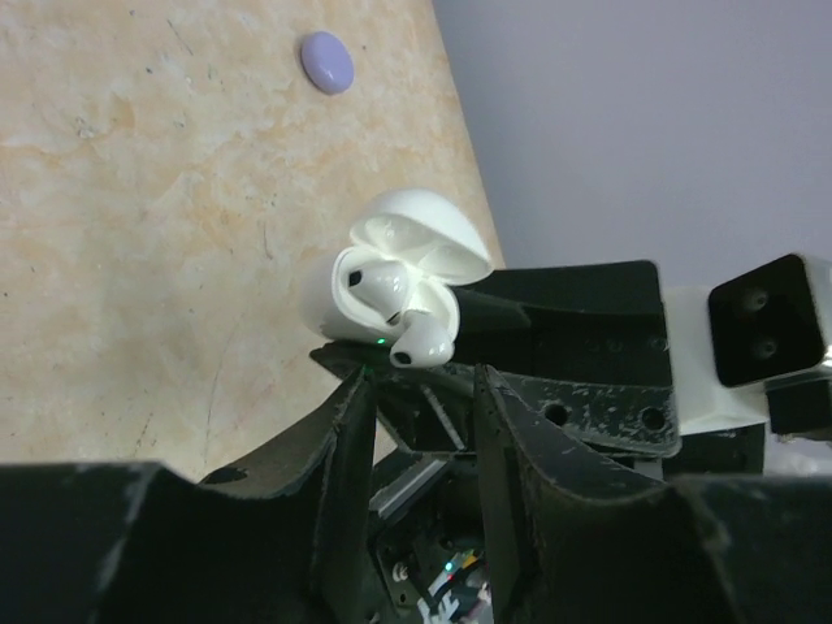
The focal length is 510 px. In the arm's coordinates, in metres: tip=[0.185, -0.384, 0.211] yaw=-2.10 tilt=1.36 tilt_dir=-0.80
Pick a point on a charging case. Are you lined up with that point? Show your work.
Charging case: pixel (411, 226)
Going straight down, the gripper lands at: (421, 378)
Gap right in the picture ≈ -0.029 m
Gap up in the picture ≈ 0.030 m
Picture right, in the arm's axes = (cos(yaw), sin(yaw)) = (cos(-2.10), sin(-2.10)) = (-0.505, -0.863)
Picture up, in the arm's axes = (-sin(yaw), cos(yaw)) = (0.863, -0.505)
Move = gap right · picture right + gap up · picture up = -0.029 · (-0.505, -0.863) + 0.030 · (0.863, -0.505) = (0.041, 0.010) m
Goal = tip + move = (0.185, -0.384) + (0.041, 0.010) = (0.226, -0.374) m
Length of the move = √(0.041² + 0.010²) = 0.042 m
Lined up (within 0.02 m)? 0.042 ≥ 0.02, so no
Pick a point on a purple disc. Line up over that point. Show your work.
Purple disc: pixel (325, 57)
Going straight down, the gripper lands at: (421, 378)
Gap right in the picture ≈ 0.079 m, ignoring height (the point only appears left of the landing spot because of the viewpoint)
Gap up in the picture ≈ 0.306 m
Picture right, in the arm's axes = (cos(yaw), sin(yaw)) = (cos(-2.10), sin(-2.10)) = (-0.505, -0.863)
Picture up, in the arm's axes = (-sin(yaw), cos(yaw)) = (0.863, -0.505)
Move = gap right · picture right + gap up · picture up = 0.079 · (-0.505, -0.863) + 0.306 · (0.863, -0.505) = (0.224, -0.223) m
Goal = tip + move = (0.185, -0.384) + (0.224, -0.223) = (0.409, -0.607) m
Length of the move = √(0.224² + (-0.223)²) = 0.316 m
Lined up already (within 0.02 m)? 0.316 ≥ 0.02, so no
